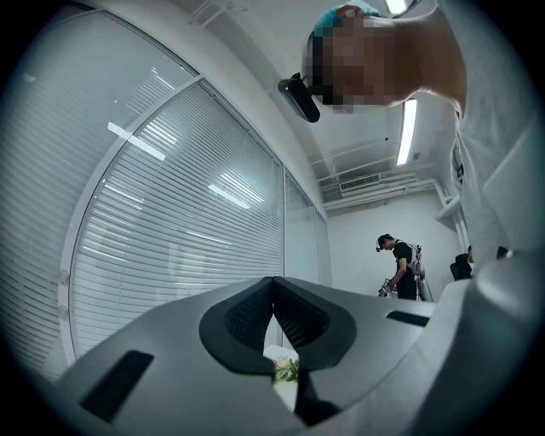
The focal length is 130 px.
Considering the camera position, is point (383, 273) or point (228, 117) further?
point (383, 273)

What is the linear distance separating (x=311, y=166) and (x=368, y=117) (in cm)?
145.5

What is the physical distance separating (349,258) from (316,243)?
133.1 centimetres

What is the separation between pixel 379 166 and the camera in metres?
2.360

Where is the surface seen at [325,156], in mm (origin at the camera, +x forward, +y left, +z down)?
(2313, -1045, -1207)

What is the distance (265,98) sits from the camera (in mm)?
1348

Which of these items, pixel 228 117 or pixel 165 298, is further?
pixel 228 117

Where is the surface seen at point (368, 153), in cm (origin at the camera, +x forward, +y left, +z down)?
(215.5, -197.7, -131.5)

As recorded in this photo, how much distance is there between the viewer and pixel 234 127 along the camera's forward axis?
797 mm

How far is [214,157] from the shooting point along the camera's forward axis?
61.6cm

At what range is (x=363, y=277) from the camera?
2222 millimetres

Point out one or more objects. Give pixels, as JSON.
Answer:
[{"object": "flower sprig", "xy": [285, 370]}]

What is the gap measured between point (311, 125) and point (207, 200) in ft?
6.794

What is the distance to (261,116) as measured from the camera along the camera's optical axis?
113.4 cm

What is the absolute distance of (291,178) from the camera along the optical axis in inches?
58.83

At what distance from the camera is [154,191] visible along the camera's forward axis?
35.7 cm

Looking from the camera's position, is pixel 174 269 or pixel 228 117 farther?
pixel 228 117

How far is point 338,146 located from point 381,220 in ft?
6.451
